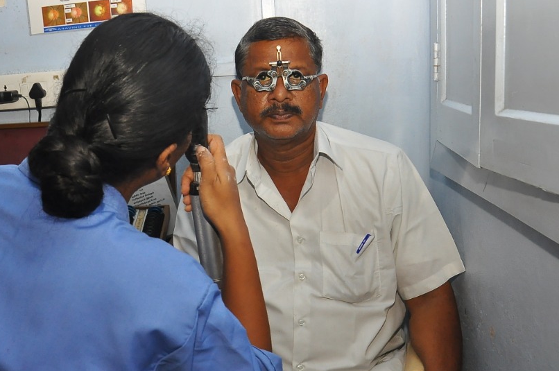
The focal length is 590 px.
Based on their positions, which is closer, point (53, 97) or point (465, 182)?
point (465, 182)

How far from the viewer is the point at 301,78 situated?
5.08 ft

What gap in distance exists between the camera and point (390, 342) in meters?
1.53

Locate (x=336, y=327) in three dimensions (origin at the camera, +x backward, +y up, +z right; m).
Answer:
(-1.48, -0.35, 0.14)

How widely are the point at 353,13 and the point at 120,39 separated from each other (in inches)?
52.5

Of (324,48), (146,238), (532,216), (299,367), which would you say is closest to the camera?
(146,238)

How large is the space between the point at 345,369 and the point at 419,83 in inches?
40.4

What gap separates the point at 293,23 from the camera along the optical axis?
1.59 meters

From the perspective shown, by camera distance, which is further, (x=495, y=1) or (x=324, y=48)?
(x=324, y=48)

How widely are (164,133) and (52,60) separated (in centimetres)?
142

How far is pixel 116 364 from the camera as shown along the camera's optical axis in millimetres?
728

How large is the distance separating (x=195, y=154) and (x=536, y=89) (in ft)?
1.81

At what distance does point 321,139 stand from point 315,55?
23cm

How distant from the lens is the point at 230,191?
1.01 meters

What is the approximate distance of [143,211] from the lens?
6.40 ft

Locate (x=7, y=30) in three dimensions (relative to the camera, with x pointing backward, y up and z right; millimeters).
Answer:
(-2040, 554, -965)

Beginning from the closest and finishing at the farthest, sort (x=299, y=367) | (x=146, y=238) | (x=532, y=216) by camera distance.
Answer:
1. (x=146, y=238)
2. (x=532, y=216)
3. (x=299, y=367)

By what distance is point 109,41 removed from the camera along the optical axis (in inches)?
31.9

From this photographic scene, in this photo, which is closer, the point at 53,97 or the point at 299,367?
the point at 299,367

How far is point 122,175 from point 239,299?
27cm

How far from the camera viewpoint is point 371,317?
1.50 metres

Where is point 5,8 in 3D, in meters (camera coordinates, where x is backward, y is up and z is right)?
(-2.03, 0.63, -0.97)

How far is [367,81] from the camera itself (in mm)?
2047
